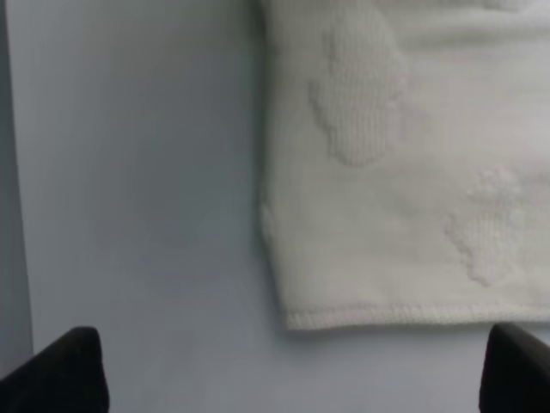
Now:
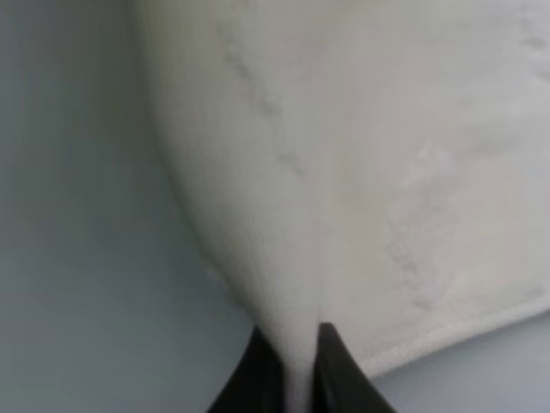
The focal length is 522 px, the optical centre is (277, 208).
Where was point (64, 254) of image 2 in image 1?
[182, 227]
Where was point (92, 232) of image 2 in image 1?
[206, 213]
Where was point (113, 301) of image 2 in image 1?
[210, 271]
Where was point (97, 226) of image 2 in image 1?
[211, 209]
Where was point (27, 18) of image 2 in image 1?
[197, 51]
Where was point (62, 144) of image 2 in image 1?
[200, 143]
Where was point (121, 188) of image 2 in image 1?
[235, 182]
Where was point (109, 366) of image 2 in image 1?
[195, 326]
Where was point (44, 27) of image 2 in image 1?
[207, 59]
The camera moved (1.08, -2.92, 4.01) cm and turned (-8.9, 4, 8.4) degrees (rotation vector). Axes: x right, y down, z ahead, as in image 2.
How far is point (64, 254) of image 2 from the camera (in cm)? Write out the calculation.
In image 1: (182, 227)
Lens distortion: small
Corrected for the turn = (182, 227) rotated by (8.9, -4, -8.4) degrees = (141, 162)
Shift in y = 162 - 254 = -92 px
Pixels from centre = 162 - 208 = -46 px
Depth = (focal length × move down - pixels from centre × move ahead) / shift = (522 × (-2.92) - (-46) × 4.01) / (-92) = (-1524.24 - (-184.46)) / (-92) = -1339.78 / (-92) = 14.6 cm
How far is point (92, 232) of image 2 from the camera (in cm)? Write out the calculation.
In image 1: (206, 213)
Lens distortion: small
Corrected for the turn = (206, 213) rotated by (8.9, -4, -8.4) degrees = (163, 145)
Shift in y = 145 - 232 = -87 px
Pixels from centre = 145 - 208 = -63 px
Depth = (focal length × move down - pixels from centre × move ahead) / shift = (522 × (-2.92) - (-63) × 4.01) / (-87) = (-1524.24 - (-252.63)) / (-87) = -1271.61 / (-87) = 14.6 cm
